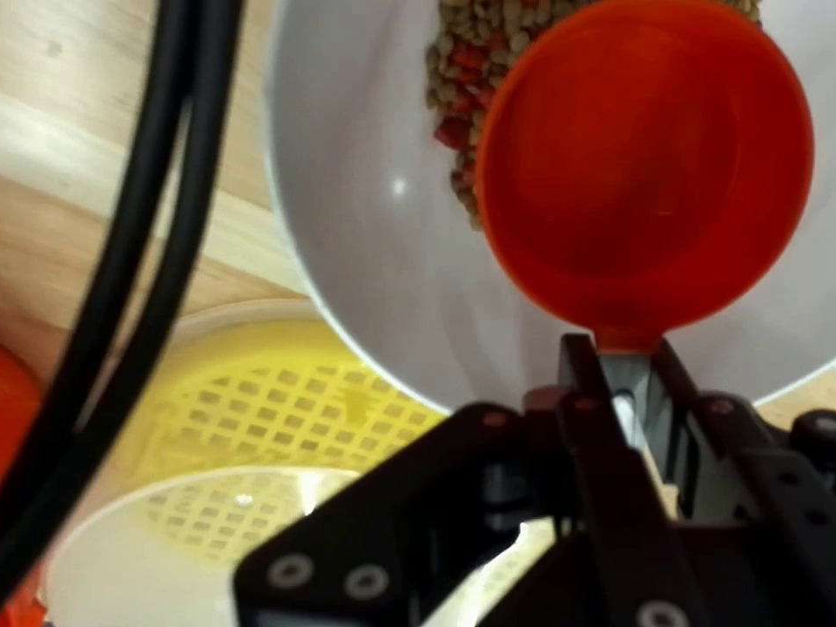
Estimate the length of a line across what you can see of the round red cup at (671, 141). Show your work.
Physical span ~ 8.2 cm
Edge pixels: (506, 272), (783, 54)
Span in the image = sqrt((783 - 506)**2 + (272 - 54)**2) = 352 px
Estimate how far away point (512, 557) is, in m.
0.334
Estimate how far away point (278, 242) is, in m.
0.220
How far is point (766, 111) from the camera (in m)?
0.158
